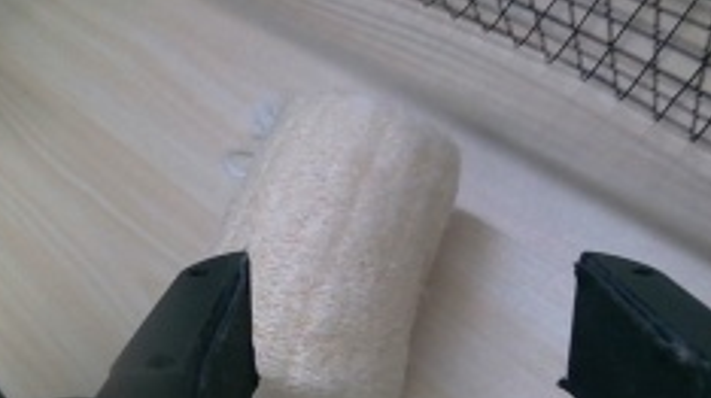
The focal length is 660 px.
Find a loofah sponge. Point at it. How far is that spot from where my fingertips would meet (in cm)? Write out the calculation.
Where the fingertips would meet: at (406, 299), depth ≈ 11.2 cm
Loofah sponge: at (338, 214), depth ≈ 16.5 cm
Forward = object depth - fingertip depth = 16.5 - 11.2 = 5.3 cm
Right of the fingertips ≈ -1.3 cm
Down from the fingertips ≈ -1.8 cm
Straight-line distance = √(forward² + right² + down²) = √(5.3² + (-1.3)² + (-1.8)²) = 5.7 cm
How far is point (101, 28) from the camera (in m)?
0.312
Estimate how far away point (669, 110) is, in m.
0.199
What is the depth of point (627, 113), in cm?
20.4
